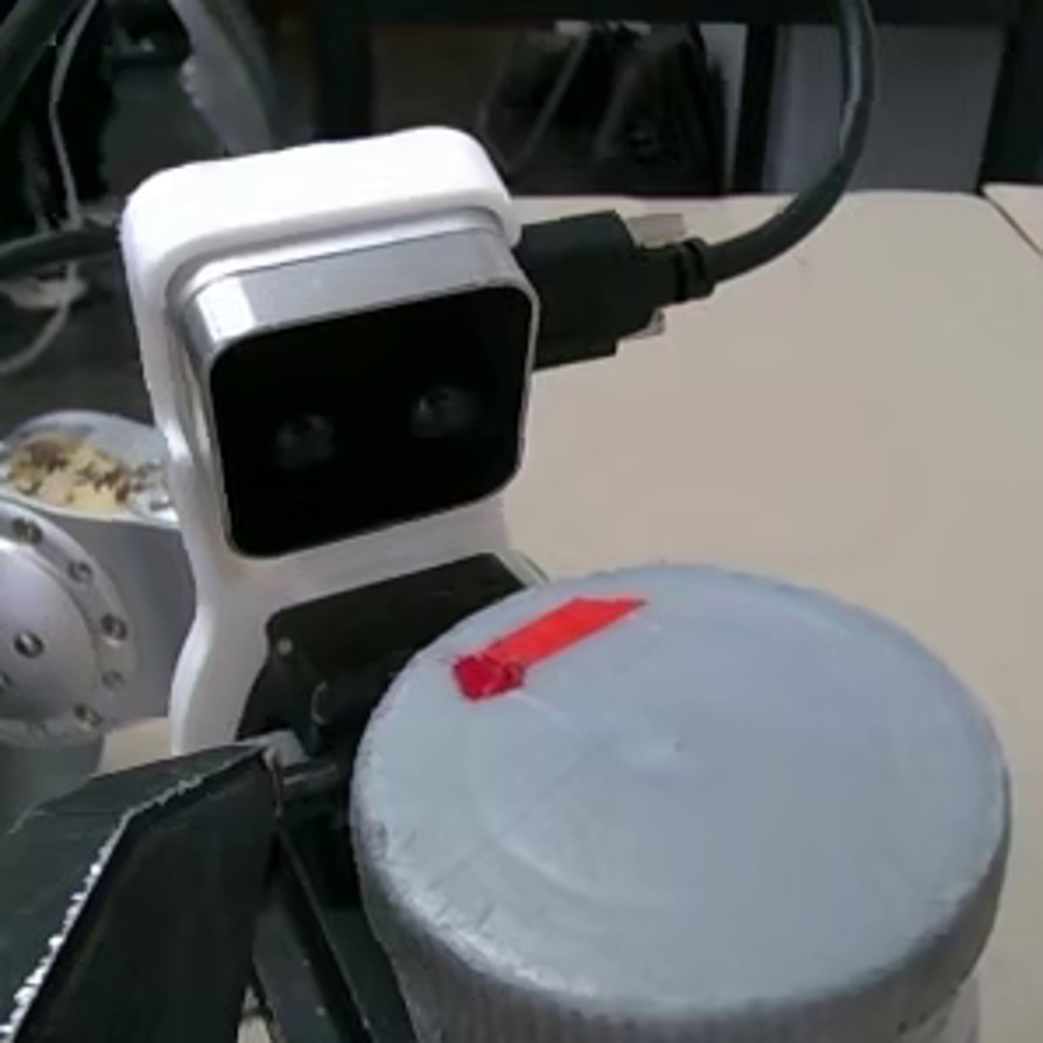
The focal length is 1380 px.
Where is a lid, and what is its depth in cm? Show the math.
Position in the image: (677, 820)
Endpoints: (355, 834), (1002, 834)
Span in the image = 1002 − 355 = 647 px
Real span ≈ 4.9 cm
Distance = focal length × real span / span in the image = 1380 × 4.9 / 647 = 10.5 cm
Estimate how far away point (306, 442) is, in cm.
16.4
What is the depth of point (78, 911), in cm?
6.9
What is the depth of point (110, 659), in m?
0.268
